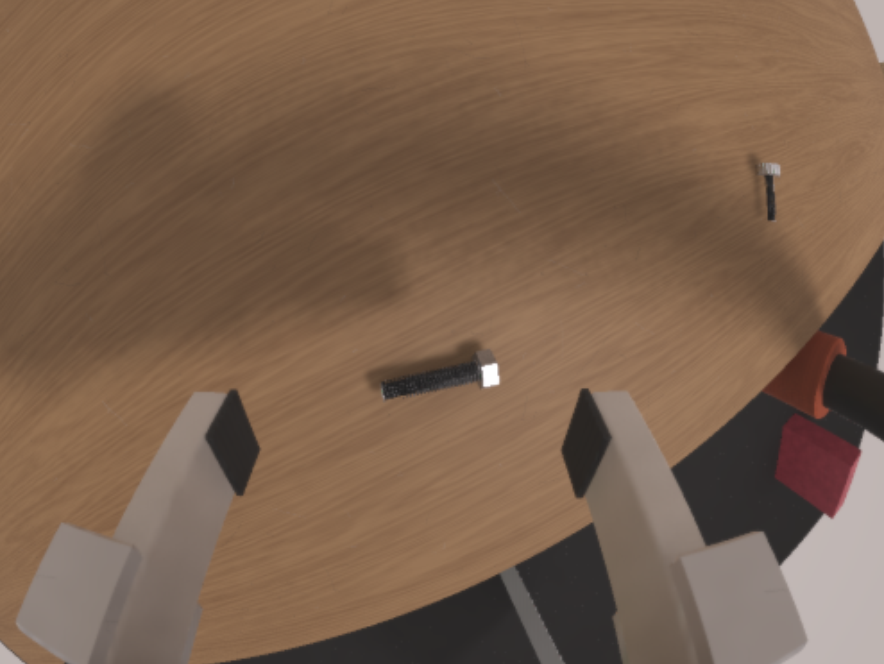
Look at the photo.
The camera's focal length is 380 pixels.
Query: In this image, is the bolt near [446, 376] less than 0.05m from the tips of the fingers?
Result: No
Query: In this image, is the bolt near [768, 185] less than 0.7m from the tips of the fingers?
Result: Yes
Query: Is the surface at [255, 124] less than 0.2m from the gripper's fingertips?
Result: Yes
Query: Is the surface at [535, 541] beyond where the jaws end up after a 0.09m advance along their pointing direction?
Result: No
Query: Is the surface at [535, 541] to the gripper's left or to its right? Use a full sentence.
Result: The lateral correction needed for the surface at [535, 541] is to the right.
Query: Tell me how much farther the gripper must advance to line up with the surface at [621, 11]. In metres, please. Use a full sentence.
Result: The axial distance from the jaws to the surface at [621, 11] is 0.154m.
